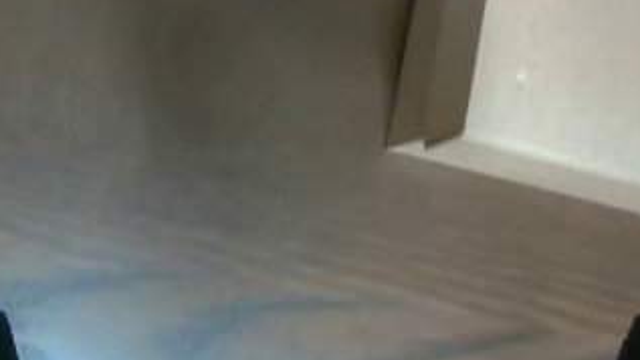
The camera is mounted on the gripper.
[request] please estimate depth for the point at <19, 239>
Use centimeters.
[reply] 32.2 cm
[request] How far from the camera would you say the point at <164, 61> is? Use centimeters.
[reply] 34.2 cm
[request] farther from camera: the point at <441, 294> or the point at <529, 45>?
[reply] The point at <441, 294>
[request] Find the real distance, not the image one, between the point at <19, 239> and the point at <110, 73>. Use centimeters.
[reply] 9.3 cm
